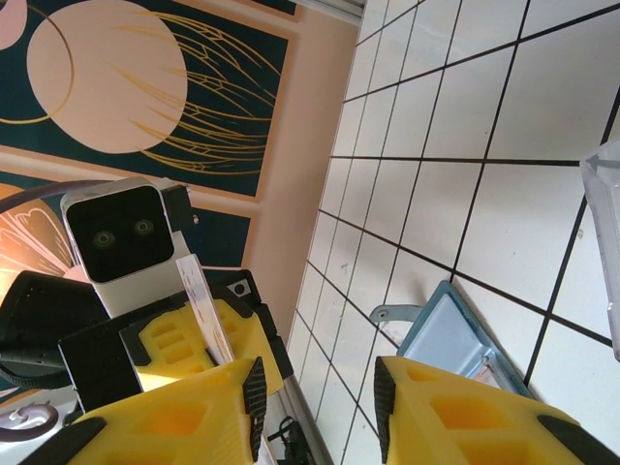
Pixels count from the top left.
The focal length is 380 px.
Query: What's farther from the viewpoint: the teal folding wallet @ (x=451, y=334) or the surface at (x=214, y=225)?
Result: The surface at (x=214, y=225) is the farther one.
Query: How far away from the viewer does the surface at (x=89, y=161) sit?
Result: Close to 67.9 centimeters.
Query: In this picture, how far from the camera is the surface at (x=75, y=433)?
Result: That's 6.0 centimeters.
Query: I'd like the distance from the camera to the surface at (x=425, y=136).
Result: I'd say 42.2 centimeters.
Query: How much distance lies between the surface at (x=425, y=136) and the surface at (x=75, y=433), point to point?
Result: roughly 42.2 centimeters
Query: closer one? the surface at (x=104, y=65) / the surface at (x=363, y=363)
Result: The surface at (x=363, y=363) is the nearer one.
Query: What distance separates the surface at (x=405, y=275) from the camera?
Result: I'd estimate 41.6 centimeters.
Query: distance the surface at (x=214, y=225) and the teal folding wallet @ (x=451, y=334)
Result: It comes to 54.8 centimeters.
